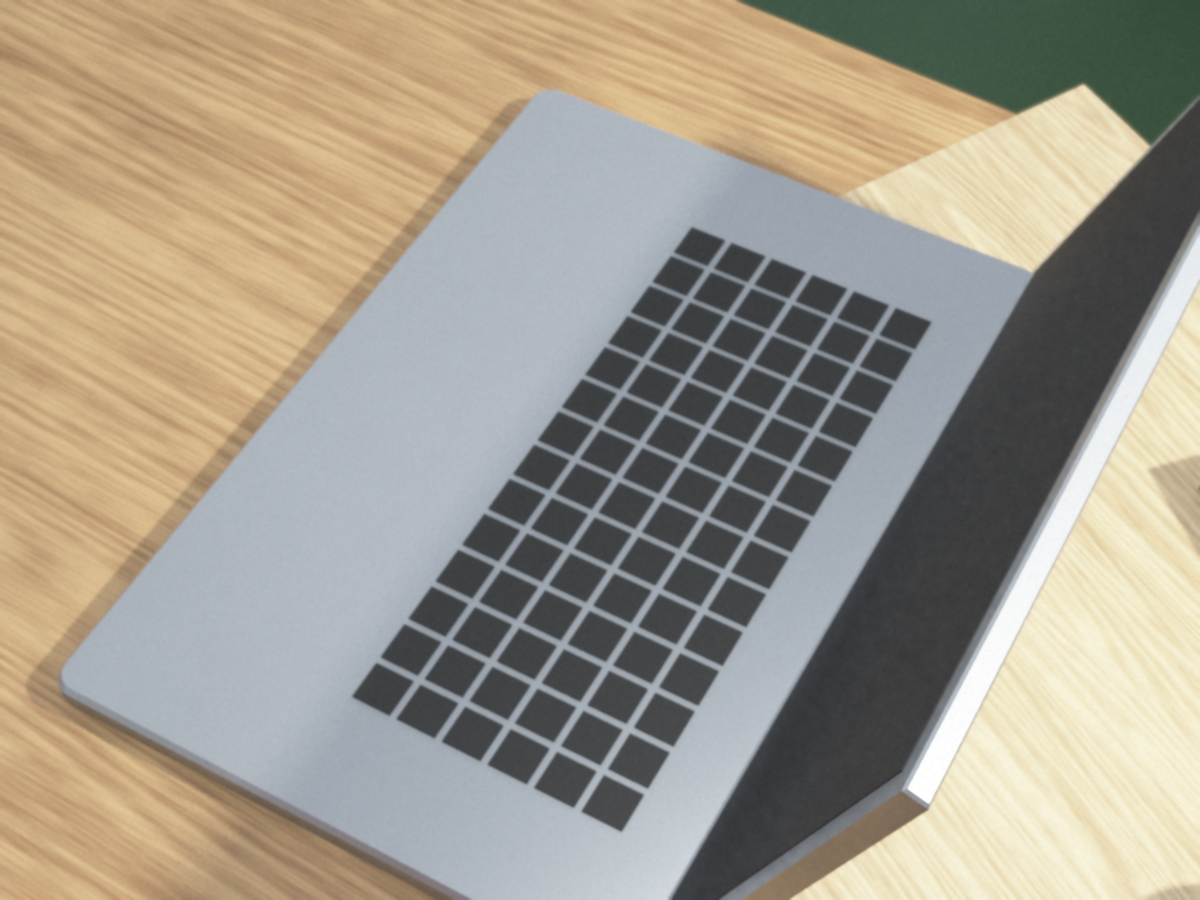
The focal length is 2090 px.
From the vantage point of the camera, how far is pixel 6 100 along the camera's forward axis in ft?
3.162

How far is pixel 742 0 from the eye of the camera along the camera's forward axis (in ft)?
7.487

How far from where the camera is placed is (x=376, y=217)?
916 millimetres

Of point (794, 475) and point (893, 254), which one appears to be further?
point (893, 254)

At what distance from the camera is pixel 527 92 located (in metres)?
0.963

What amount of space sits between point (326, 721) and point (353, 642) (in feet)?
0.111

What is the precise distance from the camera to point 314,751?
0.740 m

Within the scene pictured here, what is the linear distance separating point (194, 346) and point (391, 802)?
0.241 meters

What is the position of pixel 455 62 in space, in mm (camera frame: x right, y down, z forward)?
(-68, -181, 976)

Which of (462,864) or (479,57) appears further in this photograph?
(479,57)

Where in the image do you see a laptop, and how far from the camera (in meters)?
[646,521], 0.798 meters

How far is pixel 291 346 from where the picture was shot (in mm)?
872

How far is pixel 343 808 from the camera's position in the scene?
726mm

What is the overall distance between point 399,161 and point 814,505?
0.266 m

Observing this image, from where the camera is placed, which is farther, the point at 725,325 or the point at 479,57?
the point at 479,57

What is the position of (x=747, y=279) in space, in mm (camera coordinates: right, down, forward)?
(62, -71, 871)

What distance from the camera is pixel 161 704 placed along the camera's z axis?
75.2 centimetres

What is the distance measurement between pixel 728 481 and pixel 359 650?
0.157m
